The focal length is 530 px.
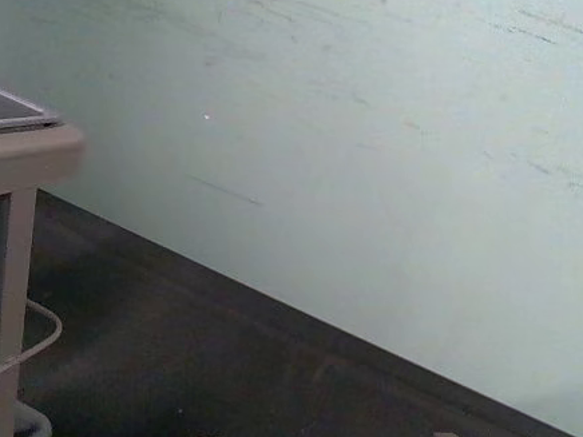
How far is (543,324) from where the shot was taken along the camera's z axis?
684 millimetres

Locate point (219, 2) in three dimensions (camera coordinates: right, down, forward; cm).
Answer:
(-9.1, -27.4, 69.0)

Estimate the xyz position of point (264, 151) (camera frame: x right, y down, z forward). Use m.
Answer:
(-0.037, -0.090, 0.730)

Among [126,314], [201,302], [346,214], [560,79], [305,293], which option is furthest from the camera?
[305,293]

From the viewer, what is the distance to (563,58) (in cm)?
59.3

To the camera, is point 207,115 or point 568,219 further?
point 207,115

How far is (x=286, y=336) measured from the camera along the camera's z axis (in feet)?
1.295

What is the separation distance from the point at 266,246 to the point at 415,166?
0.241 m

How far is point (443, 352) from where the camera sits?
0.739m

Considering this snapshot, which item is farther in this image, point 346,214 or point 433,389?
point 346,214

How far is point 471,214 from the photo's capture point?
2.204 ft

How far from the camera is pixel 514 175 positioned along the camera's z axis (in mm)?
643

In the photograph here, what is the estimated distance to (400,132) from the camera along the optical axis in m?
0.670

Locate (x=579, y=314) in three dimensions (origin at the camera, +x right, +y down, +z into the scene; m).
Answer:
(0.371, 0.124, 0.666)

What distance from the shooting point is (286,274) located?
77.6 centimetres

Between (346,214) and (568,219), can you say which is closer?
(568,219)

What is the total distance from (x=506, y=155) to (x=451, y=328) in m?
0.246

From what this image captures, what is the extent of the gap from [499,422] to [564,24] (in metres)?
0.440

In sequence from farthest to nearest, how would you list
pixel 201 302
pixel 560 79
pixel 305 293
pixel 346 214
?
pixel 305 293, pixel 346 214, pixel 560 79, pixel 201 302

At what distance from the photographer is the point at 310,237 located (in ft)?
2.449

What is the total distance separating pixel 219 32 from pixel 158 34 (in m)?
0.090

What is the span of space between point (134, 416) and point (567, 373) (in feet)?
2.028

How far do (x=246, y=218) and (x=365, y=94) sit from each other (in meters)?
0.242
